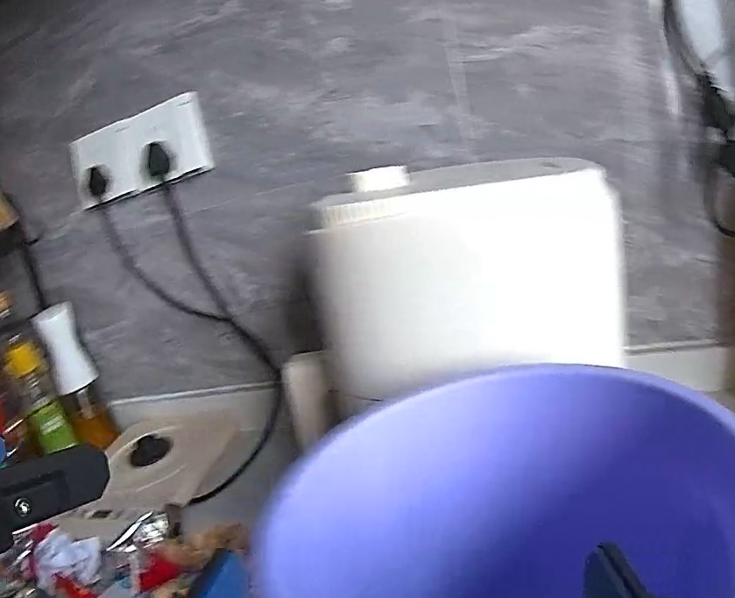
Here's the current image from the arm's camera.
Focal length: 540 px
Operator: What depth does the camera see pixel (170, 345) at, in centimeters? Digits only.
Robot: 62.5
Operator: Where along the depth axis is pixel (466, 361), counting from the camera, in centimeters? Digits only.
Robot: 30.2
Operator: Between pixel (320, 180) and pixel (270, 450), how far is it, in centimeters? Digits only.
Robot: 29.0
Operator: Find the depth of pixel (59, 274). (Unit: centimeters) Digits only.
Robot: 62.5
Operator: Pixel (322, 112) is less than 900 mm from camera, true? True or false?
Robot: True.
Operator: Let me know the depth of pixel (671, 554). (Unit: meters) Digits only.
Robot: 0.204
